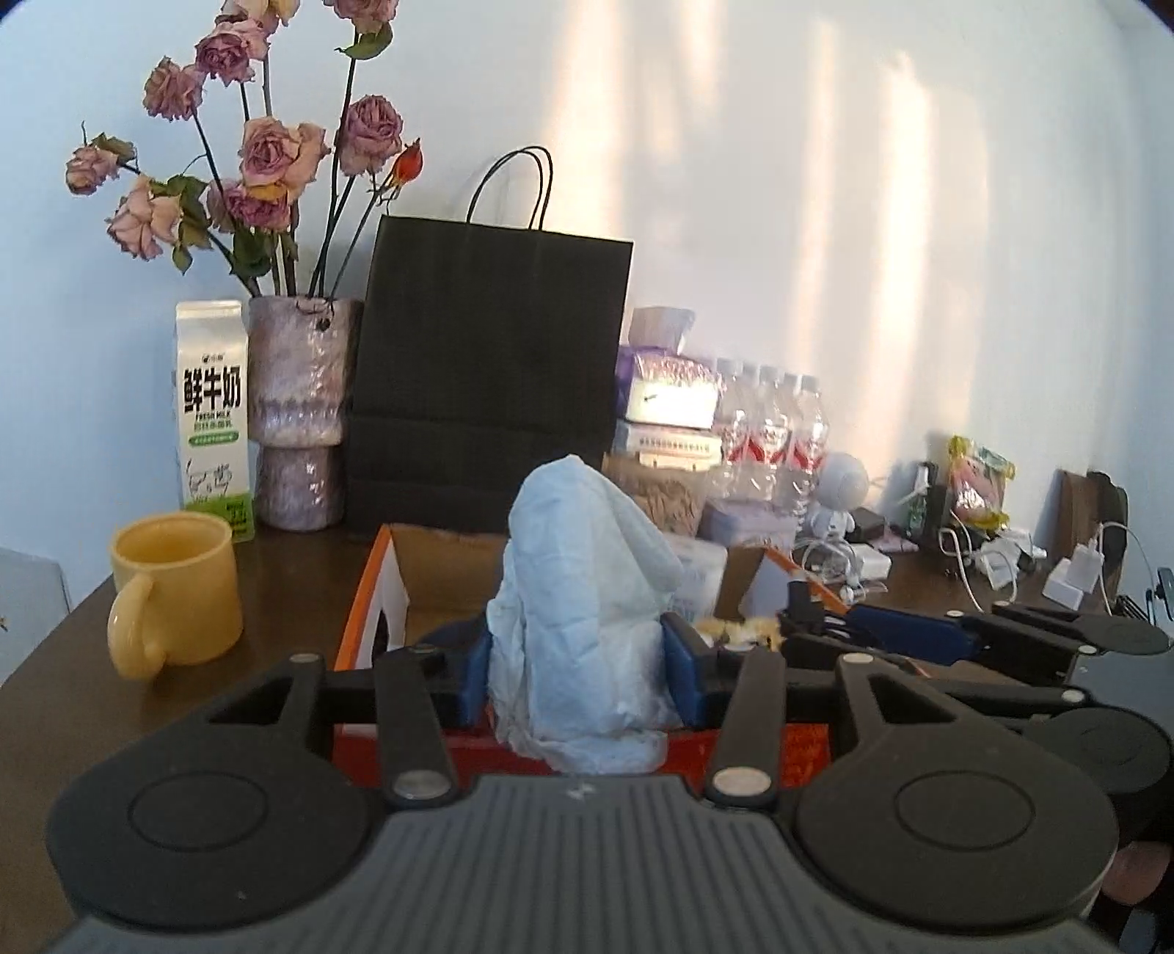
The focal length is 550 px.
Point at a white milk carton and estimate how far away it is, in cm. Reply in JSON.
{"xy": [210, 329], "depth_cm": 41.0}
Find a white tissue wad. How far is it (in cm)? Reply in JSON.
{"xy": [588, 574], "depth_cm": 12.0}
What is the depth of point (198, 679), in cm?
28.0
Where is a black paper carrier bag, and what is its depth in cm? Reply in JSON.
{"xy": [491, 332], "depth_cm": 51.2}
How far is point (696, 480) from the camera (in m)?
0.592
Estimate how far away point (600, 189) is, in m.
0.588
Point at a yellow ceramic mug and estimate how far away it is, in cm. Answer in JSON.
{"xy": [177, 604], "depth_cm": 27.4}
